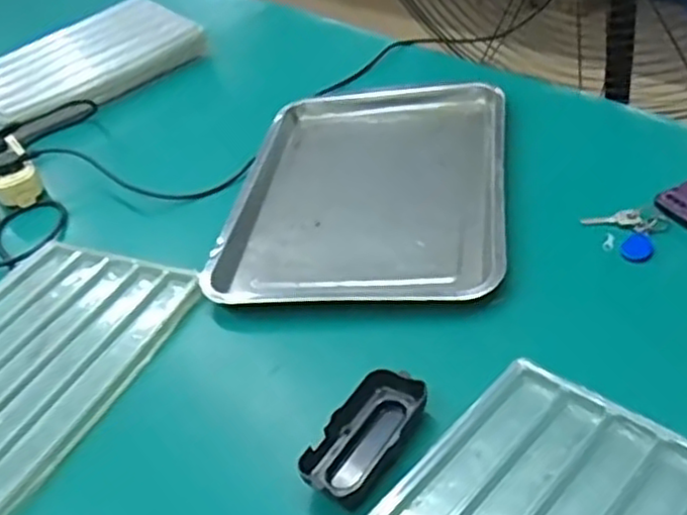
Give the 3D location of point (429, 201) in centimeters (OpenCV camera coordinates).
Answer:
(9.2, -5.9, 76.0)

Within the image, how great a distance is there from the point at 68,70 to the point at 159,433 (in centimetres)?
67.6

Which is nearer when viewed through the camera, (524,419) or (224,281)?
(524,419)

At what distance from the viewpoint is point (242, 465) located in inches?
24.21

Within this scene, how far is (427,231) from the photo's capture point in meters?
0.718

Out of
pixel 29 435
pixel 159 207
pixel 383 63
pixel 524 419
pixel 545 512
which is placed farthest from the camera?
pixel 383 63

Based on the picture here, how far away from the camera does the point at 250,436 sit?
0.628 meters

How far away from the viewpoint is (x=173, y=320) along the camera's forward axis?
2.197 ft

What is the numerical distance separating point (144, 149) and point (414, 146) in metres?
0.445

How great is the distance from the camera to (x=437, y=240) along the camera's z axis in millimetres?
705

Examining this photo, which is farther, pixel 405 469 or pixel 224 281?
pixel 224 281

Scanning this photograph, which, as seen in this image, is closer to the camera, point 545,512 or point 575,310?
point 545,512

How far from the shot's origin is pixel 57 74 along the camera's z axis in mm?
1066

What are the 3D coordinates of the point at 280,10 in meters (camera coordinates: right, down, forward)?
(-0.104, -0.409, 1.201)

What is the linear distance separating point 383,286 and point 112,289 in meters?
0.267

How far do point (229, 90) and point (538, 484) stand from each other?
85.4cm

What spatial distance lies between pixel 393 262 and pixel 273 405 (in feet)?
0.581

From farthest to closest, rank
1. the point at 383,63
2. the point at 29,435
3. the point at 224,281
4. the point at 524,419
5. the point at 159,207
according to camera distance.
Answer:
the point at 383,63, the point at 159,207, the point at 224,281, the point at 29,435, the point at 524,419

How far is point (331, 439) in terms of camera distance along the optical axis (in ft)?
1.736

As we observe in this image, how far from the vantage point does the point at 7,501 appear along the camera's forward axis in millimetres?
550

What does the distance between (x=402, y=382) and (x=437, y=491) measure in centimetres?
8.8

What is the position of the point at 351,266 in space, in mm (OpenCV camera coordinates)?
(8, 8, 703)

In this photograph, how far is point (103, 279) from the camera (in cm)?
73.3
